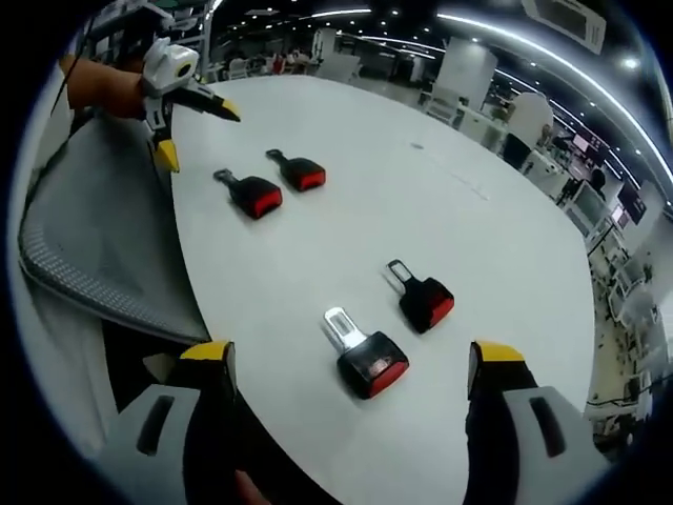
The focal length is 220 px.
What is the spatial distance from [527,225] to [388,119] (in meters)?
0.58

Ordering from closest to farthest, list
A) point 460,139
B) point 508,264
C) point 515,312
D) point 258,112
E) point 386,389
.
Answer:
point 386,389, point 515,312, point 508,264, point 258,112, point 460,139

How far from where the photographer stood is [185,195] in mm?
279

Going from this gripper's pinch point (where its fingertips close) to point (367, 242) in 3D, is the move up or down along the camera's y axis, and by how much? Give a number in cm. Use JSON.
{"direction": "up", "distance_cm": 7.3}

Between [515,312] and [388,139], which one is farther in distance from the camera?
[388,139]

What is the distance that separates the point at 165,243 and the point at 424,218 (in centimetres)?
39.9

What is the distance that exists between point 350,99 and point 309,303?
0.89 metres

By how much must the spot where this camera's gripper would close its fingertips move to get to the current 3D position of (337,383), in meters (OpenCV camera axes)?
(-0.010, 0.055, 0.047)

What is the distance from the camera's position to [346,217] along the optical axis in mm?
318

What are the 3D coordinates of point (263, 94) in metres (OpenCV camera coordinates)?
(-0.324, -0.635, 0.696)

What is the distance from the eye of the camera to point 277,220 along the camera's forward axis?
28.6 centimetres

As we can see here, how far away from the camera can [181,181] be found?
29.6 centimetres

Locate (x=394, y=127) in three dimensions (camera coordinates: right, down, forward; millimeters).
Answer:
(167, -401, 634)

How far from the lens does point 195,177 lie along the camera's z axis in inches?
12.15

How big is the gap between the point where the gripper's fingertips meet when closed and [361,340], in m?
0.08

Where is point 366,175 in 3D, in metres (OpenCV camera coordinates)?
(0.045, -0.147, 0.413)

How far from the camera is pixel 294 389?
161 millimetres

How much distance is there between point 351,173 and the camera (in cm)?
40.6

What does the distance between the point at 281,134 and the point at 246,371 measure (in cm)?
47.6

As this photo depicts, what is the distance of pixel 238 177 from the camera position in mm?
330

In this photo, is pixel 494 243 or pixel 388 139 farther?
pixel 388 139

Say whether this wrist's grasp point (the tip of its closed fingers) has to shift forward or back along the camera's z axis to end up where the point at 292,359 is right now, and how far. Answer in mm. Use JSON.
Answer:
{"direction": "forward", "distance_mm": 53}

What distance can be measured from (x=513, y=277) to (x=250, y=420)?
44.7 cm

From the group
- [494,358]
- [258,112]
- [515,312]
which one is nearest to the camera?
[494,358]

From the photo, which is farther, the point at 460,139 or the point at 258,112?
the point at 460,139

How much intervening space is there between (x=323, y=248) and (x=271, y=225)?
0.246 ft

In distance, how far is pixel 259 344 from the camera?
0.18 m
